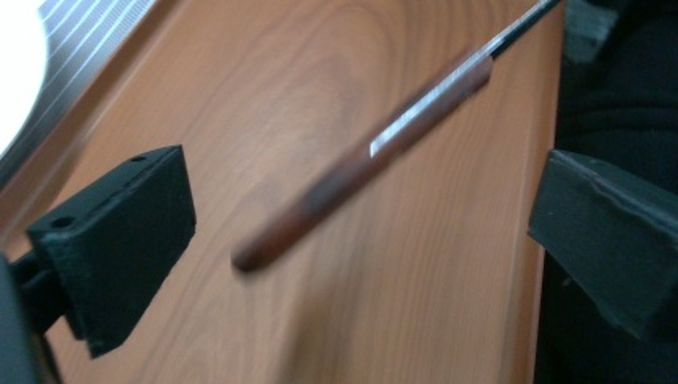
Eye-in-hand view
The surface at (280, 82) vs the surface at (419, 234): is the first one farther from the camera? (Y/N)
Y.
Need depth of the surface at (456, 53) from the camera. Give it in metres.
Depth: 0.228 metres.
What is the depth value of the surface at (314, 349)? Give it in metres.
Looks like 0.157 metres.
How far from the camera would you say the surface at (498, 204) is? Give it in metres.
I'd estimate 0.186 metres.
What is the distance between the surface at (314, 349) and the surface at (498, 204), measured point to point? Give it in metres.
~0.120 metres
Compute the norm of the vector from the surface at (280, 82) to the surface at (272, 100). Give it in metres.
About 0.014 metres, straight-line.
I'd like the distance from the camera to the surface at (272, 100). Give it in metres.
0.212 metres.
distance from camera to the surface at (128, 354)? Give it in metres.
0.156 metres or so.
